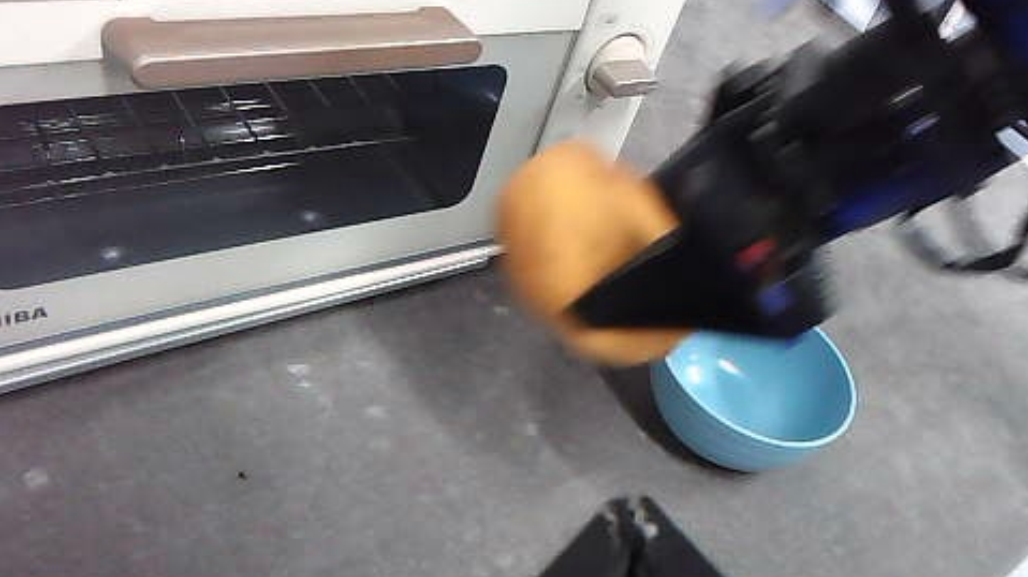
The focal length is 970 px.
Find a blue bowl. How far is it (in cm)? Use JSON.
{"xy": [750, 402], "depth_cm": 58.4}
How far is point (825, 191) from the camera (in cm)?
32.3
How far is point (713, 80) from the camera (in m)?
0.881
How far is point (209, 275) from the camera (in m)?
0.443
